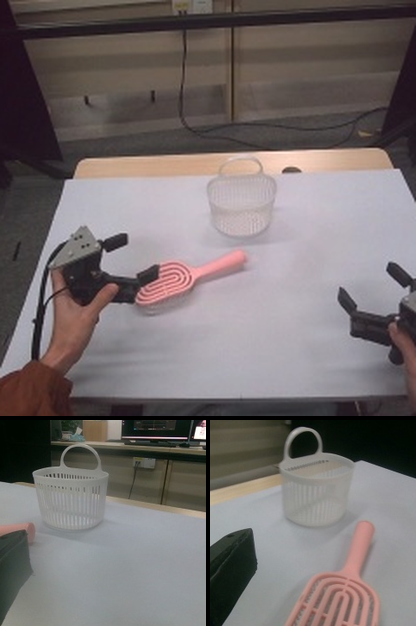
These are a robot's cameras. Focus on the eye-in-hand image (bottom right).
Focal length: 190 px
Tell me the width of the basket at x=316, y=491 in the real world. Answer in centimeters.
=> Best guess: 11.6 centimeters.
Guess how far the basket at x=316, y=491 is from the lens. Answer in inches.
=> Around 10.6 inches.
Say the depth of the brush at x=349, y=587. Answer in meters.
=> It's 0.192 meters away.
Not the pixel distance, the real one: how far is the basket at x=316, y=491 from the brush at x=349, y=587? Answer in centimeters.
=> roughly 14.2 centimeters
